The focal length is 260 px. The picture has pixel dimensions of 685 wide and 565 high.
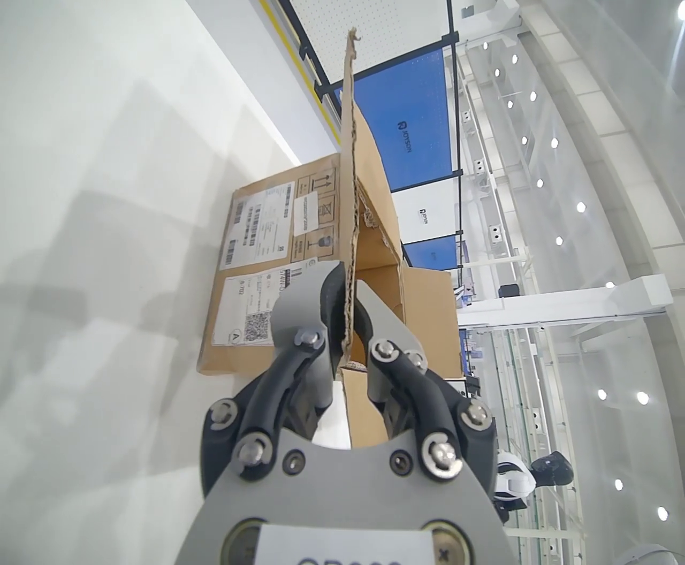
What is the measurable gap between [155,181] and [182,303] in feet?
0.412

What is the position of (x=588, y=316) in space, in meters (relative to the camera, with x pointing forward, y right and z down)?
(5.126, 5.033, 0.724)

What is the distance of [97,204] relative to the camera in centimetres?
19.9

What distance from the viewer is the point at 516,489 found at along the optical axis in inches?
56.33

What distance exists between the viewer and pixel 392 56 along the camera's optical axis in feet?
6.250

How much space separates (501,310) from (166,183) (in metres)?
6.931

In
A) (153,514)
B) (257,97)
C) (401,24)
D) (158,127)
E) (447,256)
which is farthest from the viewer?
(447,256)

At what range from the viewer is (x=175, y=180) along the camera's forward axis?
0.268 metres

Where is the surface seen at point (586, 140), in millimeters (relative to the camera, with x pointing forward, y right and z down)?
(5635, 5659, -3379)

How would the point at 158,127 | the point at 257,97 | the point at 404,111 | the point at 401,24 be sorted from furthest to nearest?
the point at 404,111, the point at 401,24, the point at 257,97, the point at 158,127

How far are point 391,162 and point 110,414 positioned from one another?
3.132m

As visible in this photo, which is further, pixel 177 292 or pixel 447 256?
pixel 447 256

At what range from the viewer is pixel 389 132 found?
8.293ft

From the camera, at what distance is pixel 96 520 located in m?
0.165

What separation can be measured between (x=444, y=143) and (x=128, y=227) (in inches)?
118.94

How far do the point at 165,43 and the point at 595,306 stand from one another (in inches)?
285.30

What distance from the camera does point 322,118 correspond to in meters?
2.154

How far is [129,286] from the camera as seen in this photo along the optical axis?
0.216m

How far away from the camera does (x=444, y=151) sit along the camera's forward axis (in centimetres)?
272.3

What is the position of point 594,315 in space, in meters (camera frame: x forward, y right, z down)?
(5.081, 5.133, 0.709)

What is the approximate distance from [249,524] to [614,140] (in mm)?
8144

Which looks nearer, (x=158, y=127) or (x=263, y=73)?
(x=158, y=127)

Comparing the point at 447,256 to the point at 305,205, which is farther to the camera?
the point at 447,256
